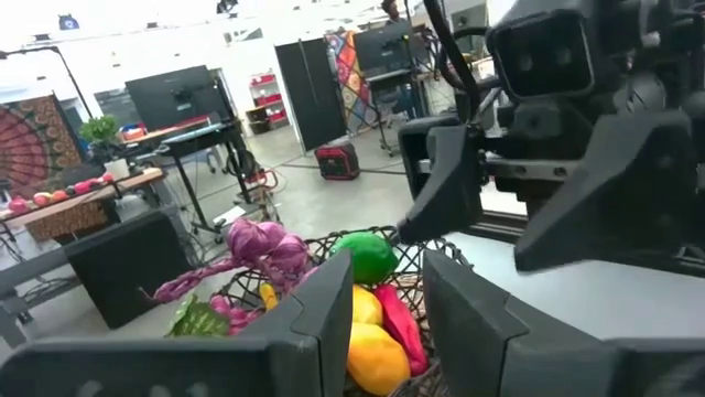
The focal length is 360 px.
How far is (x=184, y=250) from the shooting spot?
2588 mm

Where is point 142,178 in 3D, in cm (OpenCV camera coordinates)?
(-149.2, -16.6, 248.1)

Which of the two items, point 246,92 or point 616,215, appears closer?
point 616,215

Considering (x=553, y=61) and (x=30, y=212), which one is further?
(x=30, y=212)

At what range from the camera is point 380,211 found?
2.912 meters

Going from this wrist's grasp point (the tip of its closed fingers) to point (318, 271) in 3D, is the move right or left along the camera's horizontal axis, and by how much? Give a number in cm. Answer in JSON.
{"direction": "left", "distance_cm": 1.9}

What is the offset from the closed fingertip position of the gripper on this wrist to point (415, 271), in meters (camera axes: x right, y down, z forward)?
(0.069, 0.073, 0.359)

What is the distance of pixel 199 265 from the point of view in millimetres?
2871

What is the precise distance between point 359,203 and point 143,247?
1.693 metres

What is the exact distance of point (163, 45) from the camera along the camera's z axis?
4.963m

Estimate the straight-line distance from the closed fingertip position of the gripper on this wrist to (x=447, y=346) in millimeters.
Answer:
33

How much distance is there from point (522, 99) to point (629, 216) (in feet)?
0.268

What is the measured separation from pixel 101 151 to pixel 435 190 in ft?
10.416

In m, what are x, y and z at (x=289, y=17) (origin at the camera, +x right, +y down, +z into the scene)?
(-0.977, -2.713, 5.215)

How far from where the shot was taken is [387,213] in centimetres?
285.4

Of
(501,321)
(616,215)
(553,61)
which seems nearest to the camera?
(501,321)

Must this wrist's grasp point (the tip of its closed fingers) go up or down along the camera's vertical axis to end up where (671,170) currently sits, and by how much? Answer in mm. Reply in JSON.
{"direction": "up", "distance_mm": 31}

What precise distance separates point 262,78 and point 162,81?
2875 mm

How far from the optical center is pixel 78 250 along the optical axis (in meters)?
2.196

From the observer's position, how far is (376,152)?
182.76 inches

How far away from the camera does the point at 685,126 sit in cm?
12.3

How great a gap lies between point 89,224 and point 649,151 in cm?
310.2

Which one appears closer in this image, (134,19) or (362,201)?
(362,201)

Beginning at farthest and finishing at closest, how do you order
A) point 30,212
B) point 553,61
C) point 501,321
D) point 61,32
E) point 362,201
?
1. point 61,32
2. point 362,201
3. point 30,212
4. point 553,61
5. point 501,321

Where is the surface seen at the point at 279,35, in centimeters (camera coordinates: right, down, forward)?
(-114.9, -249.4, 534.1)

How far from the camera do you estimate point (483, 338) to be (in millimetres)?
65

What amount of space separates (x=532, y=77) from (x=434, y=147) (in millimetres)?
61
